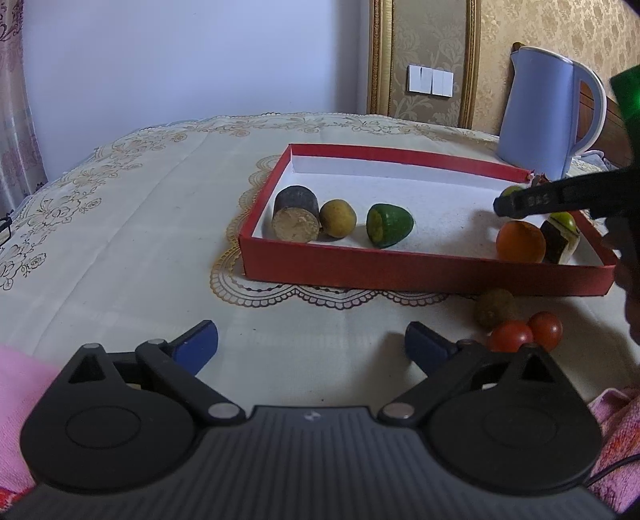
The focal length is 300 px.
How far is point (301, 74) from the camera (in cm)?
81.2
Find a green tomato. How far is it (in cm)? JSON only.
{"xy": [563, 221], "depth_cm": 20.3}
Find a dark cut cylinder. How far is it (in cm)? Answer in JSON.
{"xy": [296, 212], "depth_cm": 20.0}
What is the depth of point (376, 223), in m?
0.206
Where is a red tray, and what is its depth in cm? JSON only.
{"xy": [450, 194], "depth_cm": 29.3}
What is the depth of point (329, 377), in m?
0.135
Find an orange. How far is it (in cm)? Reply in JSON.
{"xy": [521, 241], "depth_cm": 18.3}
